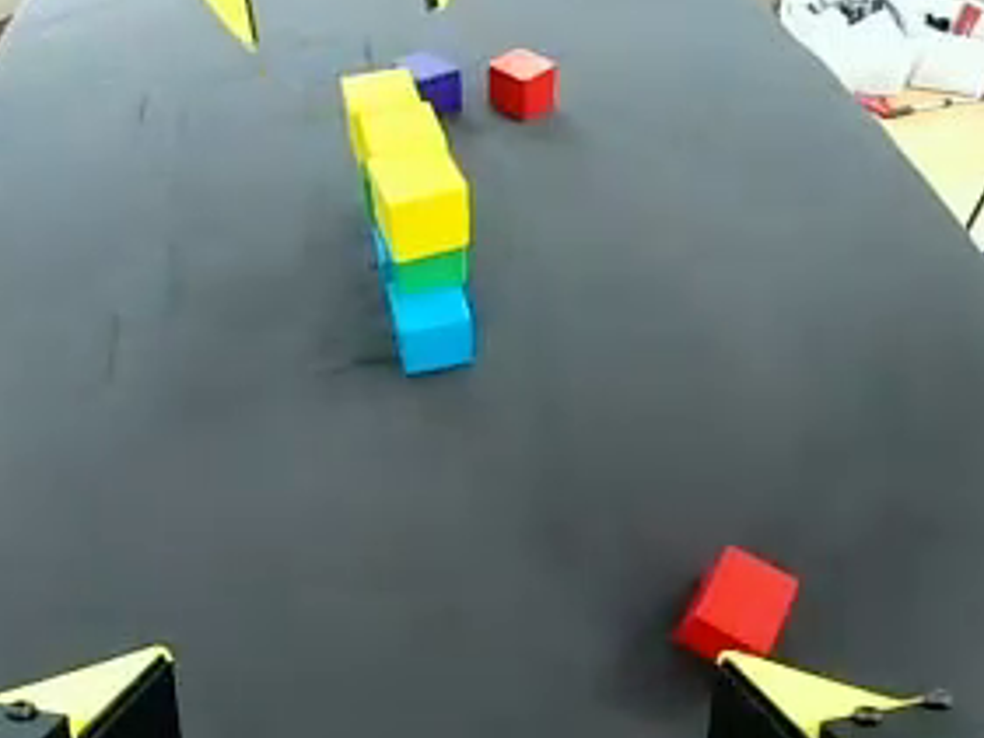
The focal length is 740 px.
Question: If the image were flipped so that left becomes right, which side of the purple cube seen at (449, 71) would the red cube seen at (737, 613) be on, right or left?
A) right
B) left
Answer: B

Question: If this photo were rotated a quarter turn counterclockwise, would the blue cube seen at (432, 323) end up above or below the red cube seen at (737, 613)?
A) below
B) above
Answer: A

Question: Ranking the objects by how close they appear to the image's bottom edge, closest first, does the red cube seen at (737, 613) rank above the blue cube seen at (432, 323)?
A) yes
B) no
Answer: A

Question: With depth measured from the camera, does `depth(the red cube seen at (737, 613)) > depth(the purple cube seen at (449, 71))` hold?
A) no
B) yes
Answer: A

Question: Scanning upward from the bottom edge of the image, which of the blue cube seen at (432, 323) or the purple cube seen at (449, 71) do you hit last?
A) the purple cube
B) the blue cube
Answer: A

